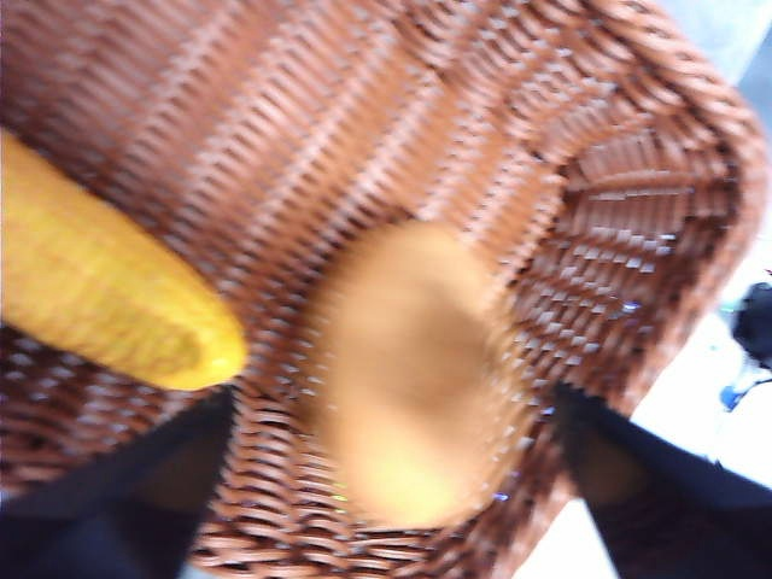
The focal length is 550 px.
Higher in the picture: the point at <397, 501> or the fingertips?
the fingertips

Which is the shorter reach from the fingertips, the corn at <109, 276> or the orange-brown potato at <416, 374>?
orange-brown potato

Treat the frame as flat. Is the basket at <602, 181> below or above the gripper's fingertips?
above

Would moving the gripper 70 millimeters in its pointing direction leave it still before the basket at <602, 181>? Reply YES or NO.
YES

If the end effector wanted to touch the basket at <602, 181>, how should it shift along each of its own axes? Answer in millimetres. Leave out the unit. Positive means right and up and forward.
(+87, +34, +118)

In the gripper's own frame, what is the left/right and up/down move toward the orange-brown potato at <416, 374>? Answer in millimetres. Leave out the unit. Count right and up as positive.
(+8, -26)

